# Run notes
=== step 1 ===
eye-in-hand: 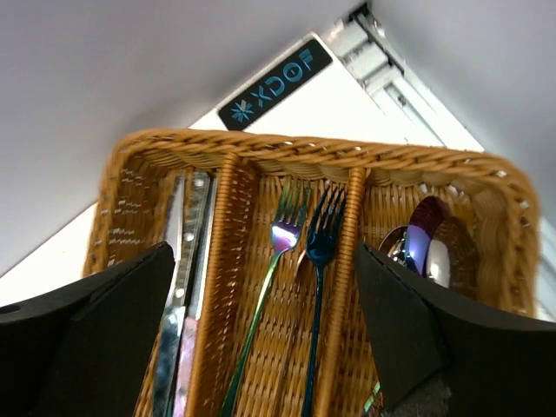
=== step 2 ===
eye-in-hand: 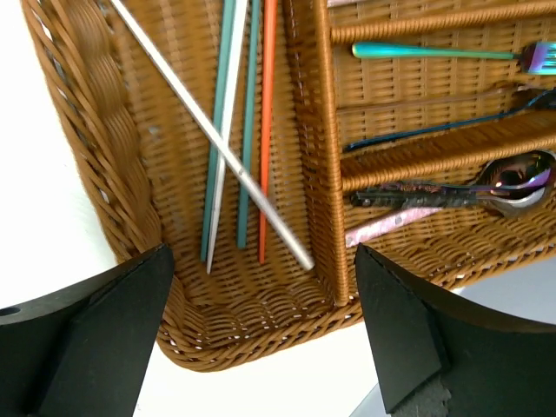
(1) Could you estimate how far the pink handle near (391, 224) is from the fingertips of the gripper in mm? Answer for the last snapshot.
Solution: 165 mm
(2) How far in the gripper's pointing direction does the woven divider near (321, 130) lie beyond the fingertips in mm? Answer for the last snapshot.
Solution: 84 mm
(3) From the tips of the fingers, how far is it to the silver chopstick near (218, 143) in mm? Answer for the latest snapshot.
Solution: 104 mm
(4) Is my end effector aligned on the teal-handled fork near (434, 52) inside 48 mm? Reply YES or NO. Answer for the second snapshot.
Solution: NO
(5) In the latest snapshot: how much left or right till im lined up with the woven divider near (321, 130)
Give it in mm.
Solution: right: 31 mm
